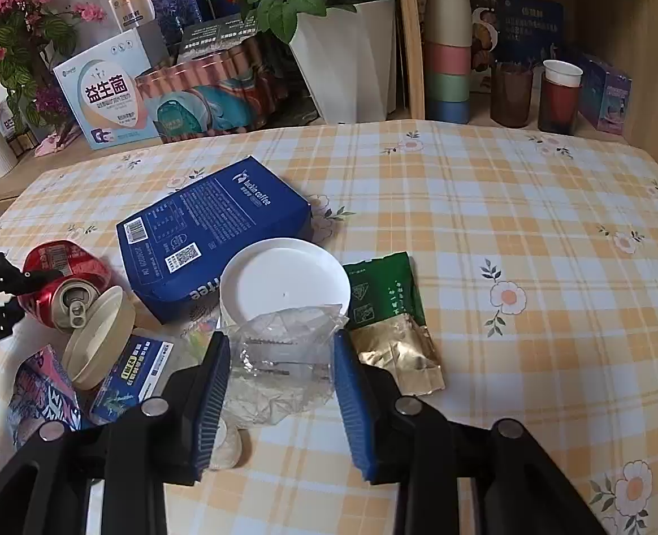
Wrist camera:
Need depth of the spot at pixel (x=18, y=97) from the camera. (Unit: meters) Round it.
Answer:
about 0.66 meters
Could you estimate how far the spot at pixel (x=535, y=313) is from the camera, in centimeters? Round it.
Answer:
about 22 centimeters
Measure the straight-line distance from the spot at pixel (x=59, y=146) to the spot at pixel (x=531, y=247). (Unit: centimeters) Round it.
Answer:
about 113 centimeters
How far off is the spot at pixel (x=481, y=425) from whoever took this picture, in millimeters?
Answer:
about 179 millimeters
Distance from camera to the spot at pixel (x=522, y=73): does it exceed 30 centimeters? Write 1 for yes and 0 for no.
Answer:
1
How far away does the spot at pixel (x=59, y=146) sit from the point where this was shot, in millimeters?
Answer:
about 750 millimeters
